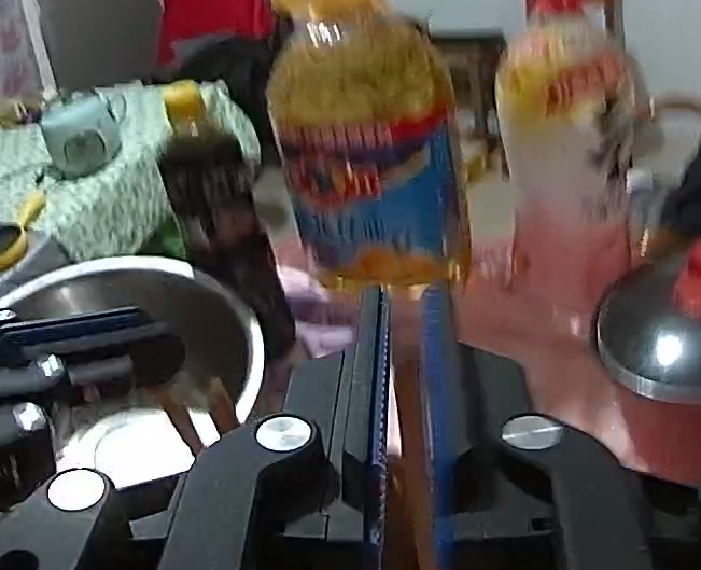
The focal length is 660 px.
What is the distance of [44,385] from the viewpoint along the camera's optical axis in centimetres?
14.9

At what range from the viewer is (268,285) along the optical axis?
604 millimetres

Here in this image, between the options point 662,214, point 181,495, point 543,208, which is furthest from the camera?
point 662,214

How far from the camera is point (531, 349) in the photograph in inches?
22.08

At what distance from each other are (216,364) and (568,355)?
29.6 centimetres

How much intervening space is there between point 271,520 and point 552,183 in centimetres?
43.5

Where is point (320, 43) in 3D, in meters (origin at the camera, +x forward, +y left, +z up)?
(0.533, 0.027, 0.202)

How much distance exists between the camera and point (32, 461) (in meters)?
0.118

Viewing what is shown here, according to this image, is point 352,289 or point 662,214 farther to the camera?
point 662,214

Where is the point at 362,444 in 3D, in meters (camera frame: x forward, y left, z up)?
(0.089, -0.001, -0.022)

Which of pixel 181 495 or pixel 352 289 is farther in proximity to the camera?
pixel 352 289

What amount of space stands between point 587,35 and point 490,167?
6.039 feet

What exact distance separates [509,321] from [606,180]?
0.169m

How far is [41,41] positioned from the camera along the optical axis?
249.4 cm

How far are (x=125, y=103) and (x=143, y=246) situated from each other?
0.555 m

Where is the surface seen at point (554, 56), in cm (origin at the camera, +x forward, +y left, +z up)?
(42.6, -14.2, 15.6)

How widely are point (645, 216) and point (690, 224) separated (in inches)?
10.37

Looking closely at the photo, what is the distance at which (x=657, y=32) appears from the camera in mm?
2139

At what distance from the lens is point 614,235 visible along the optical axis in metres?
0.494

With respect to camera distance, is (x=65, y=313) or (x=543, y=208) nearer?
(x=543, y=208)

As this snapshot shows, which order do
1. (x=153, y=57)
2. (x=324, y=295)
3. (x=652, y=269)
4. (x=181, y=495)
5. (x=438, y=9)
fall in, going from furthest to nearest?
1. (x=153, y=57)
2. (x=438, y=9)
3. (x=324, y=295)
4. (x=652, y=269)
5. (x=181, y=495)

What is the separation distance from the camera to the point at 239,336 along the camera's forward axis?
1.719 ft

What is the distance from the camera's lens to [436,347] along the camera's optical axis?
4.23 inches
